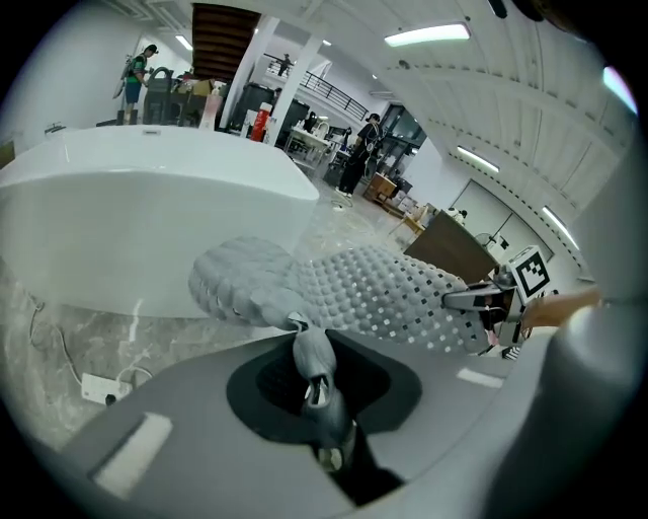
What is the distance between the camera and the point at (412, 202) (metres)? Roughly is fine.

4.8

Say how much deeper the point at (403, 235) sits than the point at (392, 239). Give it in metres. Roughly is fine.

0.6

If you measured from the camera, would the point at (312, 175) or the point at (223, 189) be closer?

point at (223, 189)

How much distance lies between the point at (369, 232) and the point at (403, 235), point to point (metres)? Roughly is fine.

1.5

